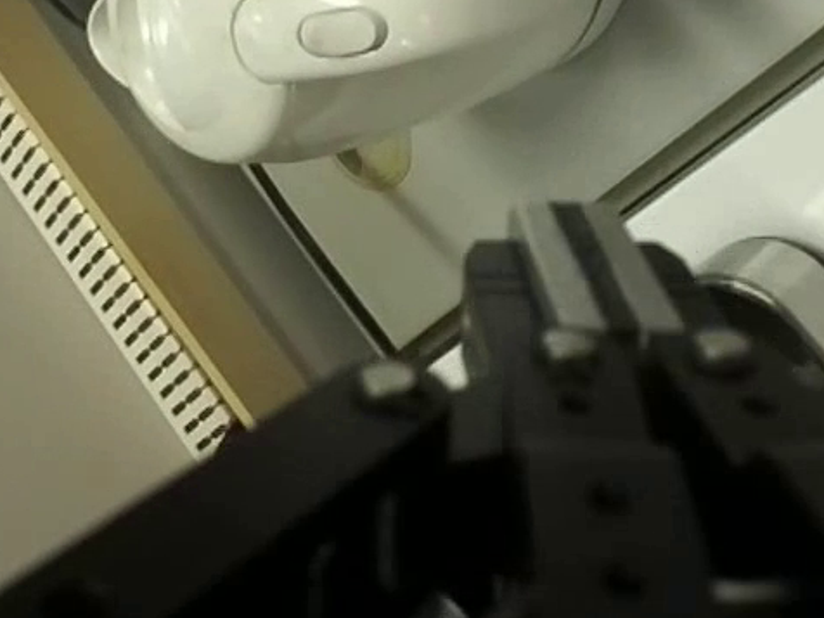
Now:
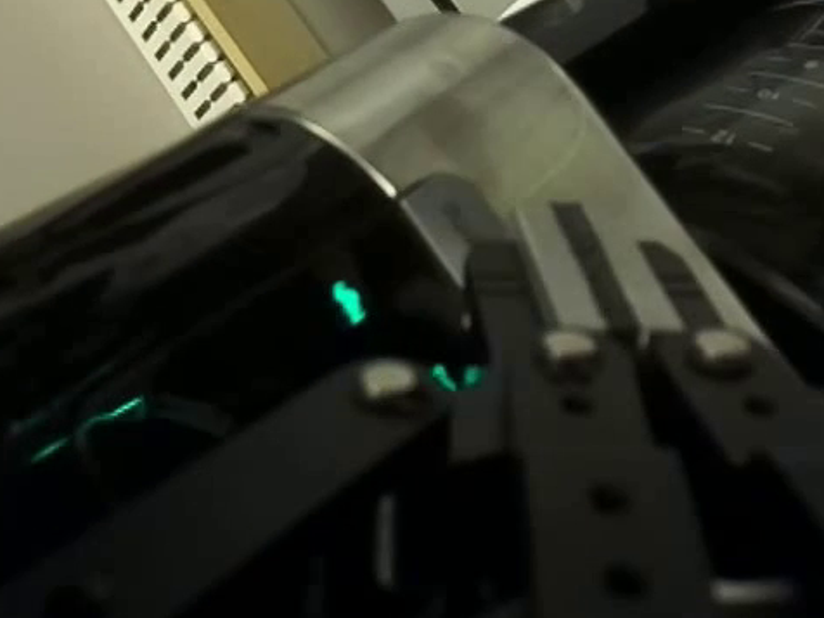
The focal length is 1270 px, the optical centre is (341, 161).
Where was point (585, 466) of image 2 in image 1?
on the gripper
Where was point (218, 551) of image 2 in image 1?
on the gripper
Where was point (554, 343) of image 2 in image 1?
on the gripper
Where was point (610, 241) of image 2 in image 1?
on the gripper
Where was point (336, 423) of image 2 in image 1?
on the gripper
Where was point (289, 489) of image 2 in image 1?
on the gripper
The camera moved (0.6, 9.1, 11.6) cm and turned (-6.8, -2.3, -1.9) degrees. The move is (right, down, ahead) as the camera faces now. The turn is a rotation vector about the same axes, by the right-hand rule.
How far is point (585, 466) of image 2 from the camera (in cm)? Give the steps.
In image 1: it moves with the camera, so can't triangulate
Depth by eye ≈ 10.3 cm
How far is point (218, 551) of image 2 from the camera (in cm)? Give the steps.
In image 1: it moves with the camera, so can't triangulate
Depth by eye ≈ 9.7 cm
